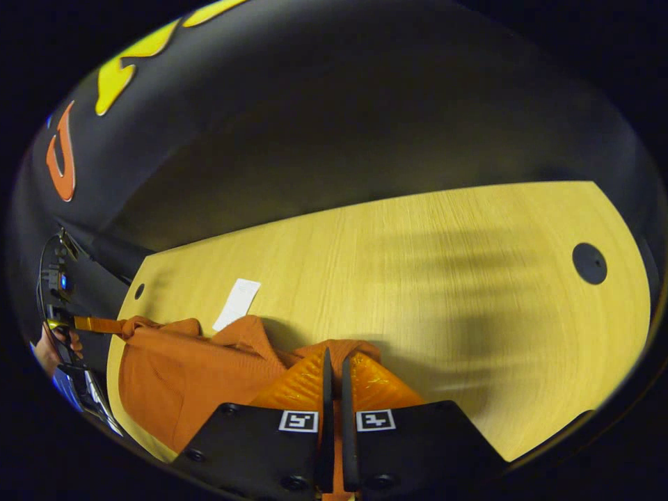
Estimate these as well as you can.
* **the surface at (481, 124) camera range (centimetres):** 16
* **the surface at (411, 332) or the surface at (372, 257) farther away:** surface at (372, 257)
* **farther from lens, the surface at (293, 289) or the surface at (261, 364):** surface at (293, 289)
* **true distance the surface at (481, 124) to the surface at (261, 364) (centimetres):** 35
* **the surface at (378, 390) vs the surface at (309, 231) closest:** surface at (378, 390)
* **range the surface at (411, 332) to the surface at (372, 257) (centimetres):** 10
